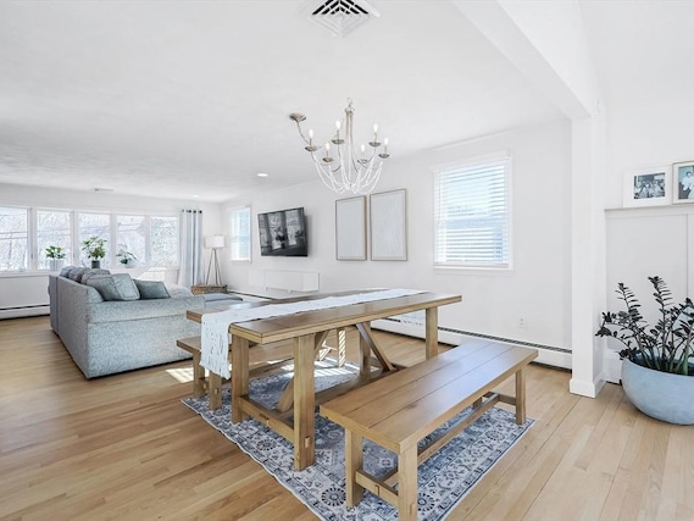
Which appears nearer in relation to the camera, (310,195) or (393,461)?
(393,461)

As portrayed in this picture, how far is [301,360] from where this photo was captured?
1.91 metres

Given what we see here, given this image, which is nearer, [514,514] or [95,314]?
[514,514]

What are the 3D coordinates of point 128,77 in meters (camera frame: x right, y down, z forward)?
(-1.45, -1.22, 2.45)

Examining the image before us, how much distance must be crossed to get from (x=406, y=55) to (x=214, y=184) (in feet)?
15.8

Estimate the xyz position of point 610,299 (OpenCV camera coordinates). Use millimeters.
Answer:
(2217, 327, 2978)

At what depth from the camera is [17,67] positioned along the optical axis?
232 cm

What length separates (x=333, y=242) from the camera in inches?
217

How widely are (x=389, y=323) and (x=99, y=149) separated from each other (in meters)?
3.95

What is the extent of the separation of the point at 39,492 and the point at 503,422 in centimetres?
251

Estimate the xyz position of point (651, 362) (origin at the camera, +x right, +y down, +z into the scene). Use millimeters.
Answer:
(2091, 701, 2419)

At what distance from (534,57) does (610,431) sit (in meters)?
2.19

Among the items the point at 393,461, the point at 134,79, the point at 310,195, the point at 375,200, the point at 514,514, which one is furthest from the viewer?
the point at 310,195

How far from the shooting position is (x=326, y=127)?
338 centimetres

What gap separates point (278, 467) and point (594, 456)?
1.68 metres

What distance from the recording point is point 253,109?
2989mm

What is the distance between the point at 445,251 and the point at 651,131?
2059 millimetres

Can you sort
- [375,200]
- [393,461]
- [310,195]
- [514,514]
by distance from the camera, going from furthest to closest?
[310,195] → [375,200] → [393,461] → [514,514]

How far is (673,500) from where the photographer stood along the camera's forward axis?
156cm

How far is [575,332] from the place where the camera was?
2.76 metres

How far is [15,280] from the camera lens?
20.7 feet

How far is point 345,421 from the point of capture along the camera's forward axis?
1.48m

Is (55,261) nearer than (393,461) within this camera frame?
No
